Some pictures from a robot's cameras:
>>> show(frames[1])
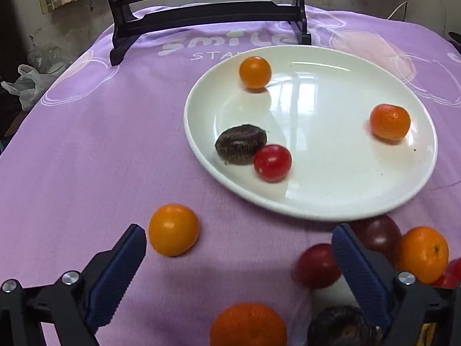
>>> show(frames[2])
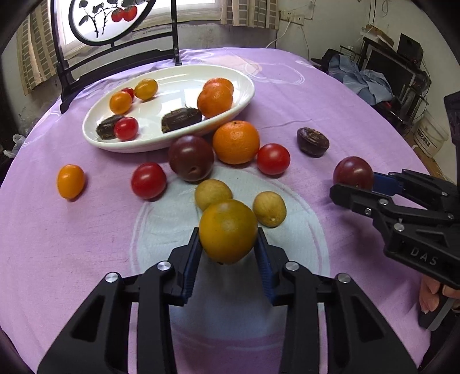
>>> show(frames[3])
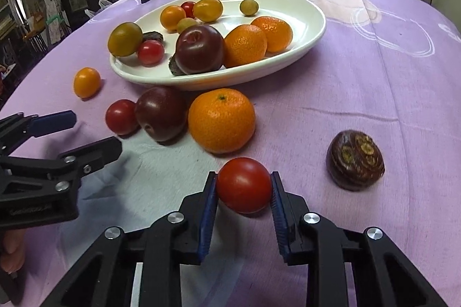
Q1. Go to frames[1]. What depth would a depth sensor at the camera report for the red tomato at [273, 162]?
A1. 7.2in from the camera.

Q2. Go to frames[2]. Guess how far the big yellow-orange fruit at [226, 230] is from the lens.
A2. It's about 3.8in away.

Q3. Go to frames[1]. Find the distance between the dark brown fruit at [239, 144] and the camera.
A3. I'd say 7.7in.

